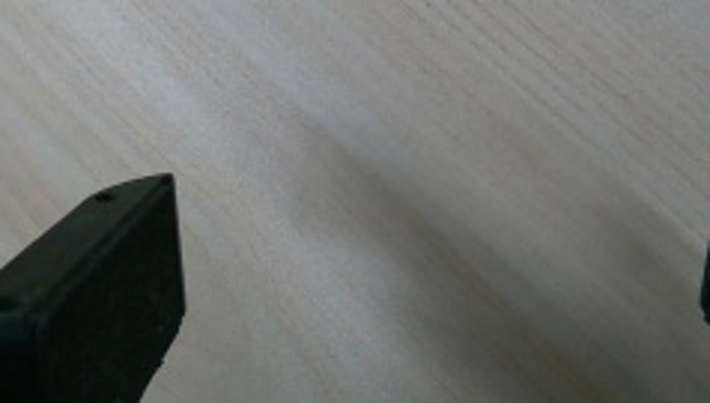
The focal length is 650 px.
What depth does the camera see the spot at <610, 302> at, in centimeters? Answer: 12 cm
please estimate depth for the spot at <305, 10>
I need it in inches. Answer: 5 in
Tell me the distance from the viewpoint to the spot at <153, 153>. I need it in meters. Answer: 0.14 m
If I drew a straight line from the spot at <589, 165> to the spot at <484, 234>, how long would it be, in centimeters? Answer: 2 cm
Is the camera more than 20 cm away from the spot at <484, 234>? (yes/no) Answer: no
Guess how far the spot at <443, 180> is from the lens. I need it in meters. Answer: 0.13 m
